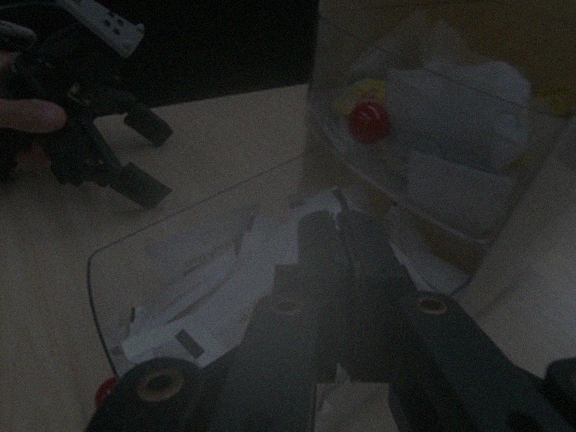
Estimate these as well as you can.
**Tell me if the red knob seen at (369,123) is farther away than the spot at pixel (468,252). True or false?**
false

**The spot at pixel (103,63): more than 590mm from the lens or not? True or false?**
false

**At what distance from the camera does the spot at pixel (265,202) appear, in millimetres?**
240mm

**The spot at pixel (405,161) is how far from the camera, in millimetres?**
164mm

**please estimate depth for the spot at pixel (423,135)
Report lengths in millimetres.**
153mm

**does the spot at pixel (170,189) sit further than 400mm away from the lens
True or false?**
false

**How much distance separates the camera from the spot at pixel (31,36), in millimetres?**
262mm

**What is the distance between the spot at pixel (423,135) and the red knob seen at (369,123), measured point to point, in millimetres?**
22mm

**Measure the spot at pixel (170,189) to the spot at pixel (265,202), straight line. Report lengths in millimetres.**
102mm

